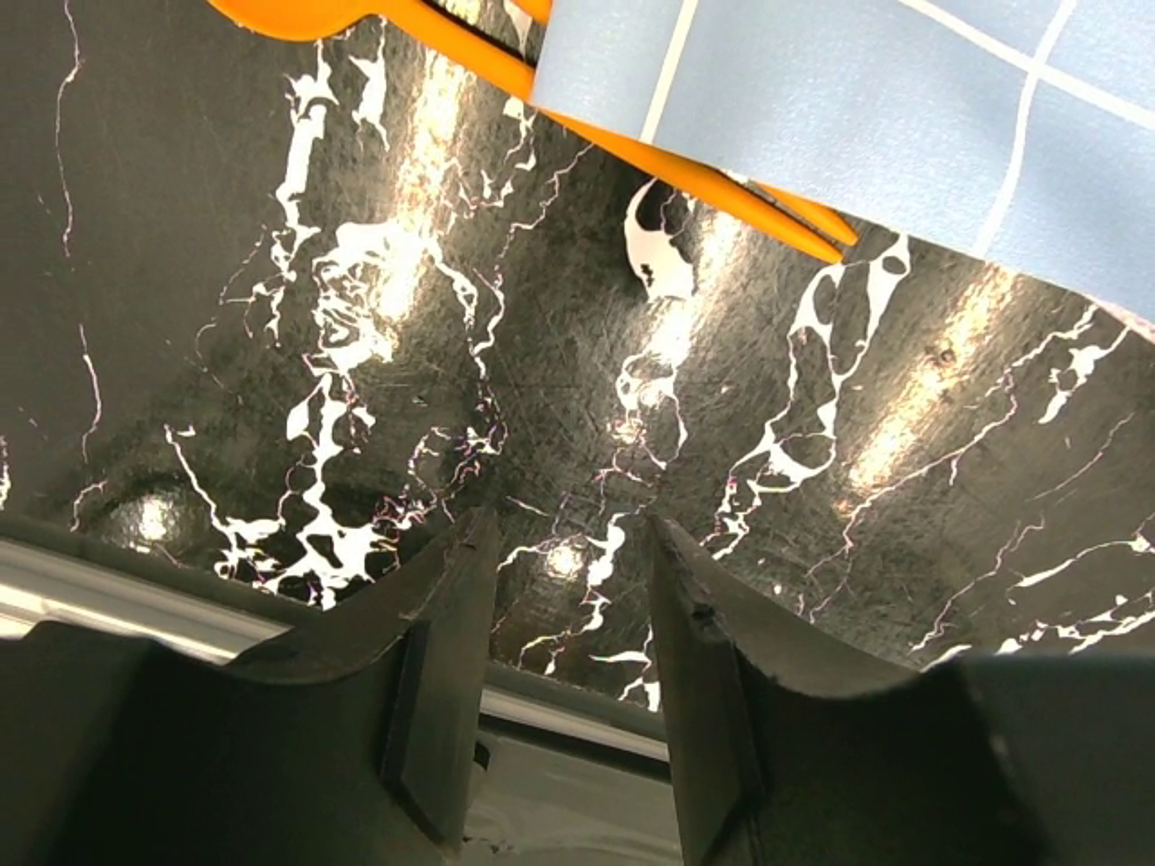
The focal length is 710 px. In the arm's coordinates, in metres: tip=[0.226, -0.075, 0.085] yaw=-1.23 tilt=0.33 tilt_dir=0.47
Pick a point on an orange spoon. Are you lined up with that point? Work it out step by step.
Orange spoon: at (498, 64)
Where the gripper would land: (585, 374)
Gap right in the picture ≈ -0.022 m
Gap up in the picture ≈ 0.084 m
Picture right, in the arm's axes = (cos(yaw), sin(yaw)) = (cos(-1.23), sin(-1.23)) = (0.334, -0.942)
Picture up, in the arm's axes = (-sin(yaw), cos(yaw)) = (0.942, 0.334)
Move = gap right × picture right + gap up × picture up = -0.022 × (0.334, -0.942) + 0.084 × (0.942, 0.334) = (0.072, 0.049) m
Goal = tip + move = (0.226, -0.075) + (0.072, 0.049) = (0.298, -0.026) m
Distance to move = √(0.072² + 0.049²) = 0.087 m
Lined up (within 0.02 m)? 0.087 ≥ 0.02, so no
